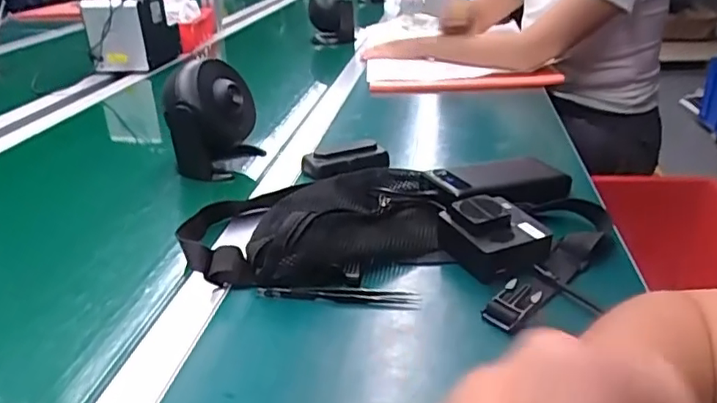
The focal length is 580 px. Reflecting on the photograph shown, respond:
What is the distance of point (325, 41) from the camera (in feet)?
4.926

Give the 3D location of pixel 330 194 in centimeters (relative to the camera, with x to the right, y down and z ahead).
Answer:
(-2.9, -0.7, 58.6)

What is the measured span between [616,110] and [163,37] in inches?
39.24

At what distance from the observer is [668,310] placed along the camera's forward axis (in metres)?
0.309

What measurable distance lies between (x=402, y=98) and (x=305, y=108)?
401 millimetres

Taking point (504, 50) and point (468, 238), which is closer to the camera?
point (468, 238)

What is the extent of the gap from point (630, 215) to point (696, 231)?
0.473ft

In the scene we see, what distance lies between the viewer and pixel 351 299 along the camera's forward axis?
1.525 feet

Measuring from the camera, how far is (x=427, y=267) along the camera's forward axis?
1.657ft

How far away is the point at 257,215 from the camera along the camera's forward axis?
0.621 meters

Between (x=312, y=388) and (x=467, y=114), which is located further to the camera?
(x=467, y=114)

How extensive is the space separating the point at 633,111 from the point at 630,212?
27.4cm

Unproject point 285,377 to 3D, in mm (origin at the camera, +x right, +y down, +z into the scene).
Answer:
(-49, 119, 389)

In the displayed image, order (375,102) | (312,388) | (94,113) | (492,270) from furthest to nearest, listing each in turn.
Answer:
(94,113)
(375,102)
(492,270)
(312,388)

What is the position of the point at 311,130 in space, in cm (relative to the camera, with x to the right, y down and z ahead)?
(-10.9, -16.8, 134.8)

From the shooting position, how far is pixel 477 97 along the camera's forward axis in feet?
3.472

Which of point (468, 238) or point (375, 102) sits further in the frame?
point (375, 102)

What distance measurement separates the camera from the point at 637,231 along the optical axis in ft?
3.679

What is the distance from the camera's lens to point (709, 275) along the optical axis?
1.146 metres

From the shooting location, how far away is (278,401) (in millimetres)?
372

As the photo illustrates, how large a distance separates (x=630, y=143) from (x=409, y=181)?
31.08 inches

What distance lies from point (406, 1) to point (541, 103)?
799mm

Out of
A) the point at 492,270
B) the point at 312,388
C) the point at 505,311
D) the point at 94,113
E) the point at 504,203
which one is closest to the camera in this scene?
the point at 312,388
